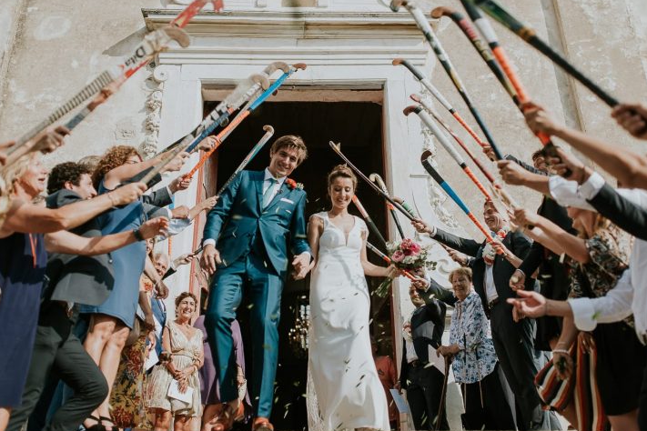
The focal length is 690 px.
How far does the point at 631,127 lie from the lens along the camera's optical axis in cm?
226

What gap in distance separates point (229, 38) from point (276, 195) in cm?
427

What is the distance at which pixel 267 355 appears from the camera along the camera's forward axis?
4641mm

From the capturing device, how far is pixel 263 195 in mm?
5225

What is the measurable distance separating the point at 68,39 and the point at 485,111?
5.48 meters

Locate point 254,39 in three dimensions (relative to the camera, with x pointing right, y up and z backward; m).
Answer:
(-0.89, 2.27, -8.88)

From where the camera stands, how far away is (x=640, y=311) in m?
2.93

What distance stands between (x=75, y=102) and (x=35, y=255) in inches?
29.8

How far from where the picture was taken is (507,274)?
17.3 ft

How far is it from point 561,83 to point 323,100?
3.18 m

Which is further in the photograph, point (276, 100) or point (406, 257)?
point (276, 100)

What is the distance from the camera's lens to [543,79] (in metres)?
9.03

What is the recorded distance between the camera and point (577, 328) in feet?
11.9

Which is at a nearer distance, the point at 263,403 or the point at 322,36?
the point at 263,403

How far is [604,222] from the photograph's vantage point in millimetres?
3530

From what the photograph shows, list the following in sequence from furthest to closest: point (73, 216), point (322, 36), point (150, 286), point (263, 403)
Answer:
point (322, 36) → point (150, 286) → point (263, 403) → point (73, 216)

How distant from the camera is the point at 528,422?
16.1ft

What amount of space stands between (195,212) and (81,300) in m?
1.71

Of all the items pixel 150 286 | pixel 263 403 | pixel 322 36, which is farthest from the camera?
pixel 322 36

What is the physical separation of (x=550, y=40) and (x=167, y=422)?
22.9ft

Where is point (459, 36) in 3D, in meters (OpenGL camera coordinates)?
(1.81, 2.39, -9.15)

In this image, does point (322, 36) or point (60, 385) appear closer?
point (60, 385)

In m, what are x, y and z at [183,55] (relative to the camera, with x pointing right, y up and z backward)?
(-1.78, 2.03, -8.78)
